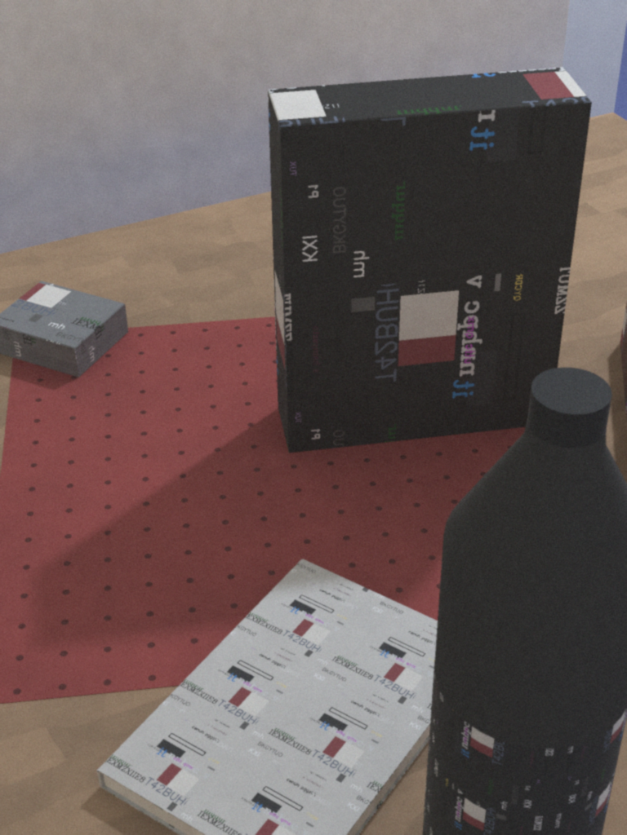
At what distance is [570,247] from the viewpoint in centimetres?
88.4

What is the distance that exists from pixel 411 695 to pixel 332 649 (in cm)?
5.8

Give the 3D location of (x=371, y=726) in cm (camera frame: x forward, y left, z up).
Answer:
(73.3, -3.3, -17.5)

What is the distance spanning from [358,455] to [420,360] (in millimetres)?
85

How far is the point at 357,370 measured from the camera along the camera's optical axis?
3.010 feet

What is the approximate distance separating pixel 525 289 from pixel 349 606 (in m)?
0.257

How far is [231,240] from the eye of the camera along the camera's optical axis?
3.953 ft

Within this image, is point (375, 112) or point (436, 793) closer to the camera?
point (436, 793)

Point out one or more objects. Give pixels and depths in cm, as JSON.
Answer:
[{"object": "bottle", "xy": [533, 629], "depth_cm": 50.7}]

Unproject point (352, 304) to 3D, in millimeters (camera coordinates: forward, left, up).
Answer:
(883, -26, 77)

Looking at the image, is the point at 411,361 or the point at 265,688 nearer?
the point at 265,688

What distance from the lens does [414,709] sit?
743 mm

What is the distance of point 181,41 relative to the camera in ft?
4.193

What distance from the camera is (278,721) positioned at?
0.737 m

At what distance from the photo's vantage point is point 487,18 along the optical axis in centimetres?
142.1

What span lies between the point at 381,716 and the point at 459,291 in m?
0.305

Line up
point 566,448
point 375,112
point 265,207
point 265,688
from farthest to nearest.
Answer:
point 265,207
point 375,112
point 265,688
point 566,448

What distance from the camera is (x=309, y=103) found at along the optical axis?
0.821 m
